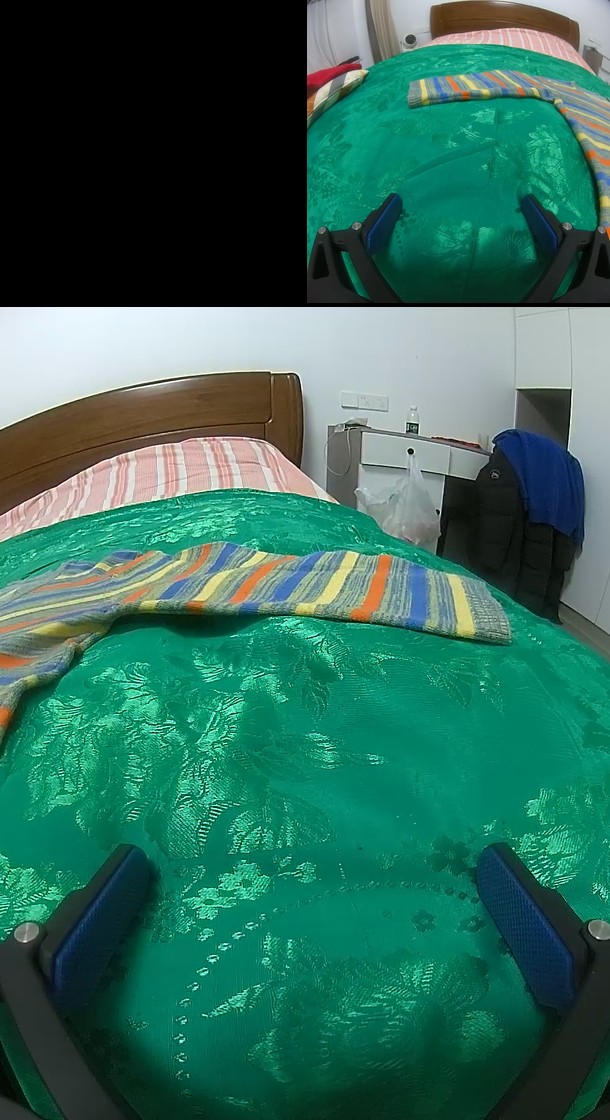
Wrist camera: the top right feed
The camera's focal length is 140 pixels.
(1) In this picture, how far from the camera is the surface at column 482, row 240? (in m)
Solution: 0.071
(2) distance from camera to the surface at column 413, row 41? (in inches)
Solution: 56.3
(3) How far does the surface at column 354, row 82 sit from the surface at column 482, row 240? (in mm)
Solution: 450
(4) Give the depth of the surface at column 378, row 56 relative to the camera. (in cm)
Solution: 144.2
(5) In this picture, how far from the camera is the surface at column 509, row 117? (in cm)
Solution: 14.7
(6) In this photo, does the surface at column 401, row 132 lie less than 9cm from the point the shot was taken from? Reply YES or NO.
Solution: NO
